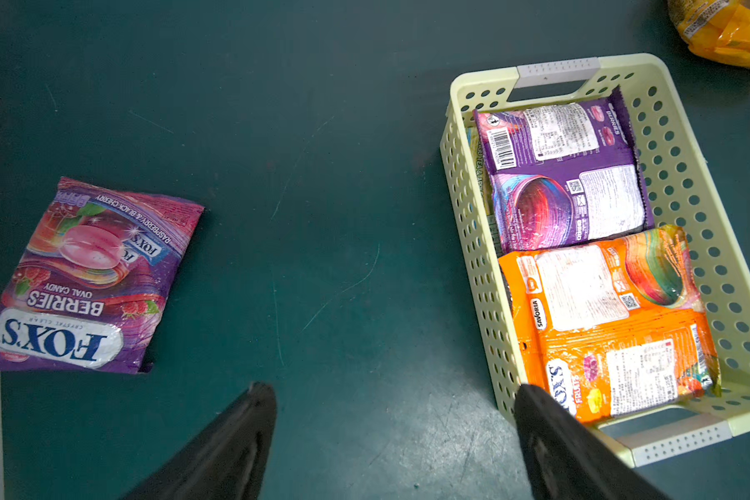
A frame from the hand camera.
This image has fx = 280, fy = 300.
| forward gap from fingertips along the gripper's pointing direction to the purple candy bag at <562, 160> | 19 cm |
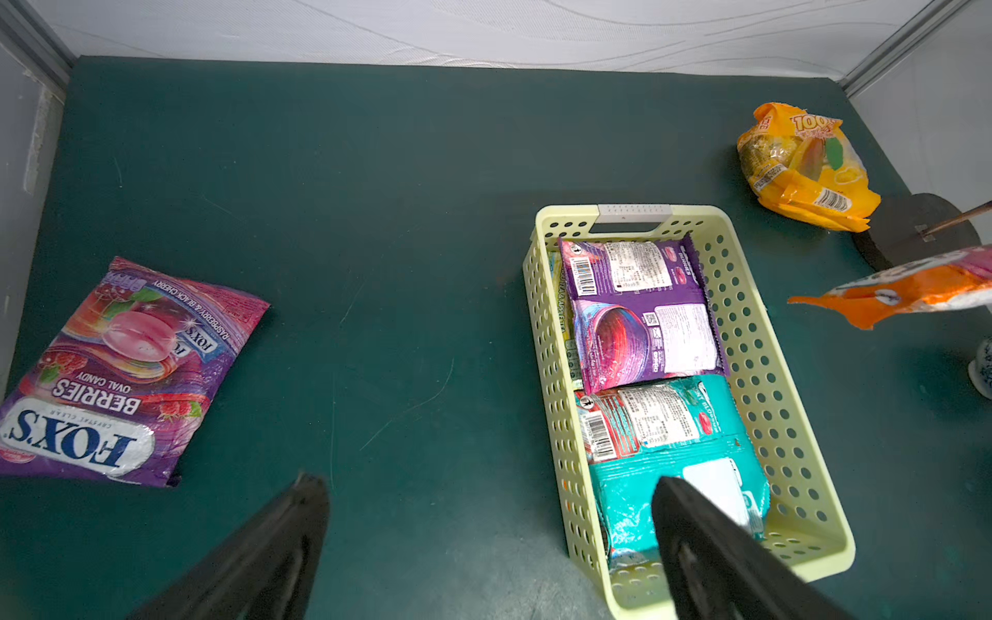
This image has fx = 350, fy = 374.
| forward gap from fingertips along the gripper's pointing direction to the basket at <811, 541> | 10 cm |
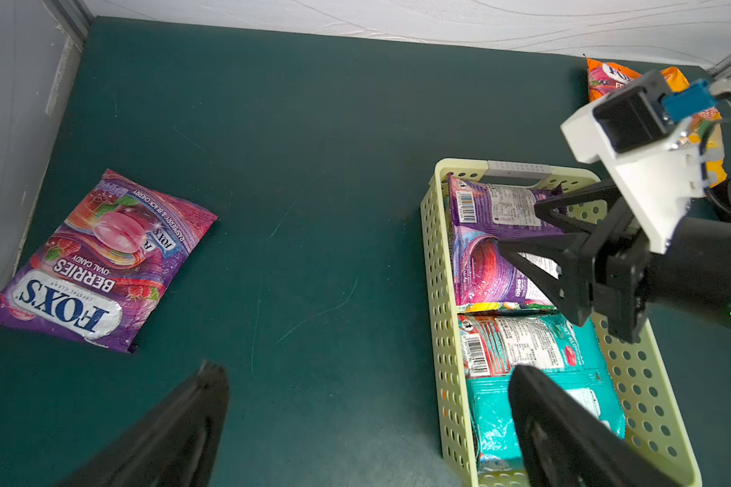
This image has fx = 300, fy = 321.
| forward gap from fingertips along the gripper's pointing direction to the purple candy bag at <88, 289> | 16 cm |
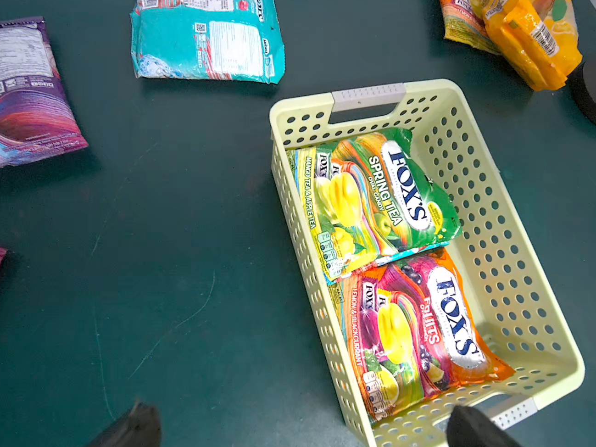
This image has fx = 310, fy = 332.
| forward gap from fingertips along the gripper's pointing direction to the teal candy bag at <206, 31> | 35 cm |
